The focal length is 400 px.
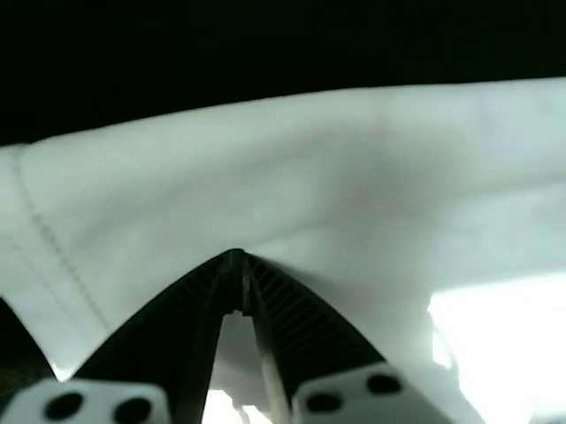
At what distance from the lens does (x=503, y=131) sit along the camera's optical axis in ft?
0.44

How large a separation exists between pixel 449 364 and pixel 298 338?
92 mm

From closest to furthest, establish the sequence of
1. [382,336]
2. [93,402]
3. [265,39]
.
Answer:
[93,402] < [265,39] < [382,336]

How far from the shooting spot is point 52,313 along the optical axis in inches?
5.77

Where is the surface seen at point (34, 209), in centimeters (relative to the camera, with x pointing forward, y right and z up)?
(13.5, -8.0, -0.1)

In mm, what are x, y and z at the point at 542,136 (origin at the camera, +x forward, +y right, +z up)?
(134, 89, 23)

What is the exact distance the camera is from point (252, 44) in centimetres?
11.3

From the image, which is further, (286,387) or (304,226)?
(304,226)

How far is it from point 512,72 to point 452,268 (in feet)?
0.23

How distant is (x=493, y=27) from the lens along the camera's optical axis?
0.368ft

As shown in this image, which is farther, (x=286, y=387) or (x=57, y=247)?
(x=57, y=247)

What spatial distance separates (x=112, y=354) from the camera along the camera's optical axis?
98 mm

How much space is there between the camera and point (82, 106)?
11.9cm

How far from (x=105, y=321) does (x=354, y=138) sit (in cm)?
11.1

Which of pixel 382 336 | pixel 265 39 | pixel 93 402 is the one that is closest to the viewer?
pixel 93 402

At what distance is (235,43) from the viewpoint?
11.3 centimetres

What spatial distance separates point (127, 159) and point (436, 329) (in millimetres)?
131

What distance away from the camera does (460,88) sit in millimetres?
131

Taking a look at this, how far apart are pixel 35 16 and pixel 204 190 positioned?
0.222 ft

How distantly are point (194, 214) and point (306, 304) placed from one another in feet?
0.17

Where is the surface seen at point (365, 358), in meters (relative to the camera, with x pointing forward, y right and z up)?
(0.099, 0.023, -0.037)

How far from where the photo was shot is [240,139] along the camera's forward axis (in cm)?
13.2
